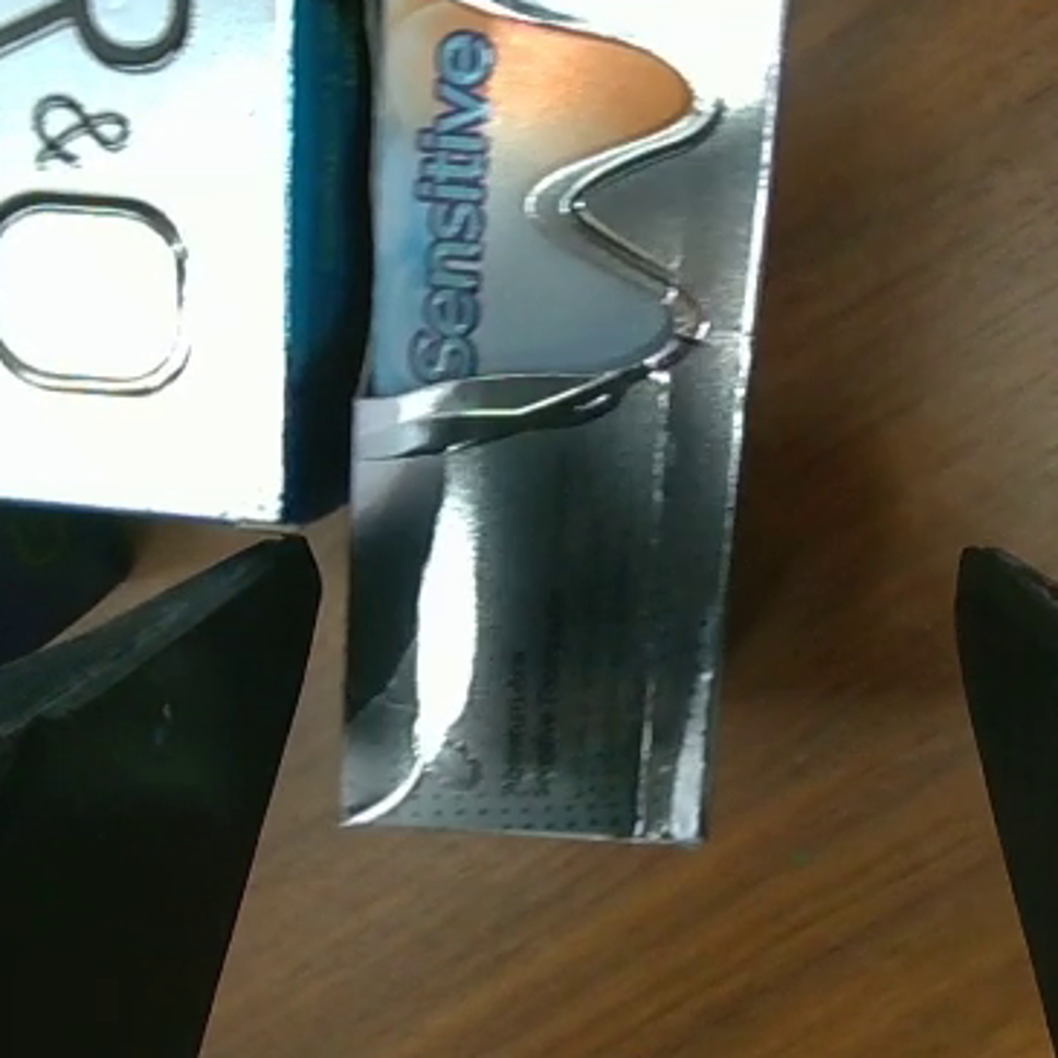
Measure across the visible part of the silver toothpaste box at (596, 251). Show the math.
Actual span ≈ 4.4 cm
Edge pixels: (374, 238), (759, 262)
Span in the image = √((759 - 374)² + (262 - 238)²) = 386 px
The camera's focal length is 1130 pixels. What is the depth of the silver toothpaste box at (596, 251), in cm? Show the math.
Depth = focal length × actual span / span in the image = 1130 × 4.4 / 386 = 12.9 cm
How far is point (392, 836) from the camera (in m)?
0.188
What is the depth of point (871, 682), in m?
0.180
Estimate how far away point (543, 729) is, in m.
0.137
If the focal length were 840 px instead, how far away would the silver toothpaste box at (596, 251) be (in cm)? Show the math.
Depth = focal length × actual span / span in the image = 840 × 4.4 / 386 = 9.6 cm
